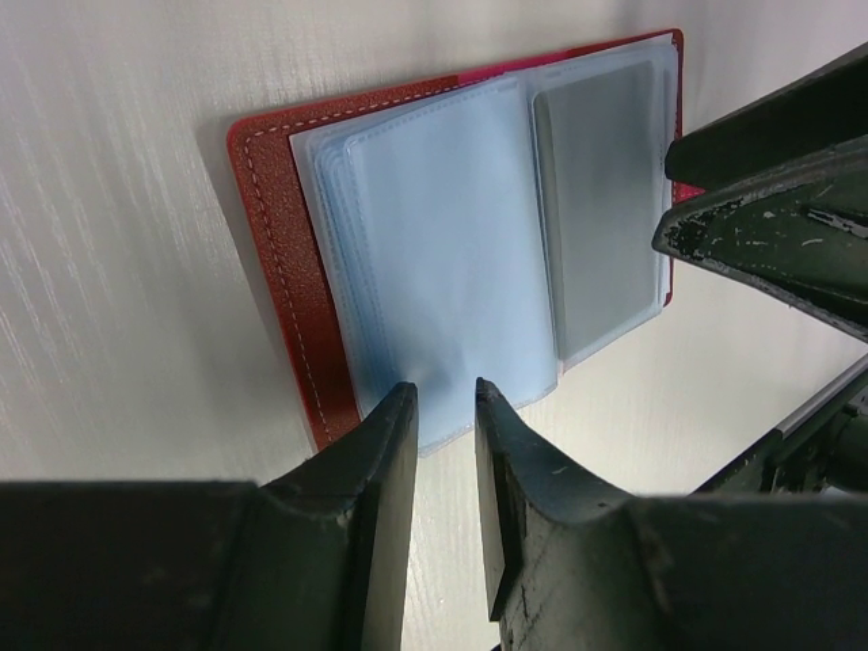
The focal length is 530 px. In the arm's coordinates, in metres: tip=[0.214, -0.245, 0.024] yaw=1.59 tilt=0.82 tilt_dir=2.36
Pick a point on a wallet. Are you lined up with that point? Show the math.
Wallet: at (453, 227)
Spot straight below the gripper: (437, 390)
Error right in the picture ≈ 0.004 m
Error up in the picture ≈ 0.046 m
Picture right, in the arm's axes = (cos(yaw), sin(yaw)) = (cos(1.59), sin(1.59)) = (-0.019, 1.000)
Picture up, in the arm's axes = (-sin(yaw), cos(yaw)) = (-1.000, -0.019)
Move = error right × picture right + error up × picture up = 0.004 × (-0.019, 1.000) + 0.046 × (-1.000, -0.019) = (-0.046, 0.003) m
Goal = tip + move = (0.214, -0.245) + (-0.046, 0.003) = (0.168, -0.242) m
Distance to move = √((-0.046)² + 0.003²) = 0.046 m
Lined up (within 0.02 m)? 0.046 ≥ 0.02, so no
